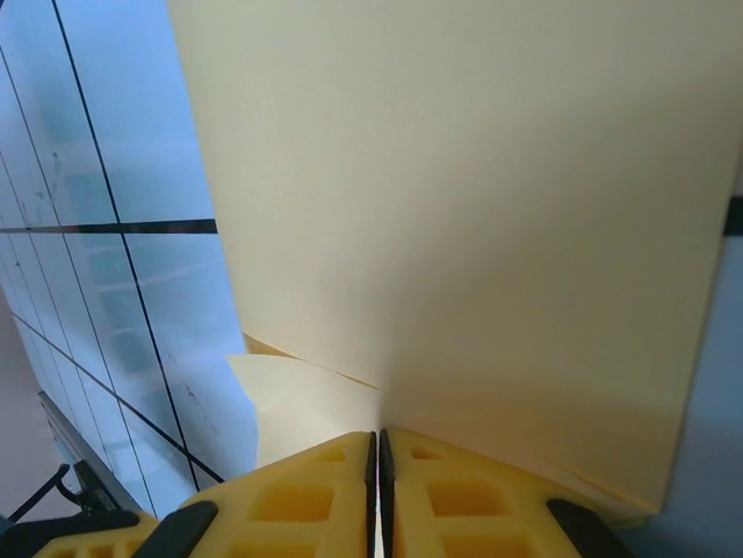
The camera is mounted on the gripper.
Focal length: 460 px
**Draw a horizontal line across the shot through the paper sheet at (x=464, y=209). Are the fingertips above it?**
no

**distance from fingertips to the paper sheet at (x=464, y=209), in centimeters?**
5

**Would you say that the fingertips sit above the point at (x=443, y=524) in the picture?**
yes

